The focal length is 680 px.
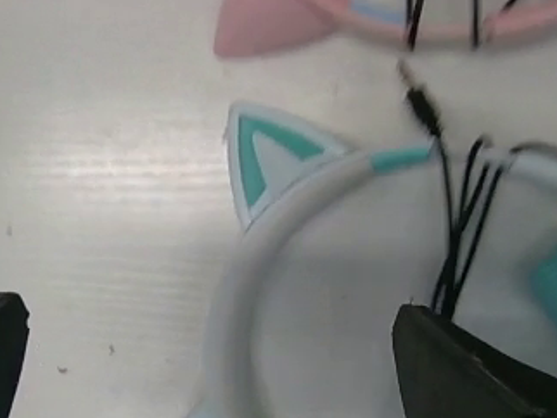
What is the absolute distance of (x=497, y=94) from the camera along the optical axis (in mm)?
289

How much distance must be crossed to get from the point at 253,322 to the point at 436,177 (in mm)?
100

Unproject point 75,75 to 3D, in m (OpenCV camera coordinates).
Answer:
(-0.091, -0.060, 0.299)

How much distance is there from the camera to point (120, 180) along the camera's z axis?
30.0cm

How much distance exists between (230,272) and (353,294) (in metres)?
0.05

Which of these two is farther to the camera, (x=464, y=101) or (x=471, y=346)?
(x=464, y=101)

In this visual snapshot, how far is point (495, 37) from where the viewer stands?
0.824ft

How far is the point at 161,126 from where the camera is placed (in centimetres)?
29.8

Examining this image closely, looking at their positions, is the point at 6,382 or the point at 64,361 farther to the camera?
the point at 64,361

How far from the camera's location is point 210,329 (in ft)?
0.98

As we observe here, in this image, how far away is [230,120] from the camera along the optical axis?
29.5cm

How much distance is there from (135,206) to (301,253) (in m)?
0.08

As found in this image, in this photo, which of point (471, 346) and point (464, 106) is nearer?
point (471, 346)

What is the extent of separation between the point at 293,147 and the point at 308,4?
0.192 ft

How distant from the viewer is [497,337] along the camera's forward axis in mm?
293

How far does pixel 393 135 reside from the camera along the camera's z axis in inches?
11.51

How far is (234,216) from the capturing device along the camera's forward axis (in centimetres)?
29.9

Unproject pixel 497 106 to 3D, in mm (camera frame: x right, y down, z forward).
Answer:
(90, -42, 289)

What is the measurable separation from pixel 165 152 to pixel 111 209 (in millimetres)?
35

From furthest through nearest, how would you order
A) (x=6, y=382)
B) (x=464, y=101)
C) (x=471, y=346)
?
(x=464, y=101) > (x=6, y=382) > (x=471, y=346)

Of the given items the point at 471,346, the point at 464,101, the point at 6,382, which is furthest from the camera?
the point at 464,101

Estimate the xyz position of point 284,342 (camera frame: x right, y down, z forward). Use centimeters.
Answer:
(0.2, 5.9, 29.8)

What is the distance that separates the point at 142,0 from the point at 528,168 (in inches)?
6.96
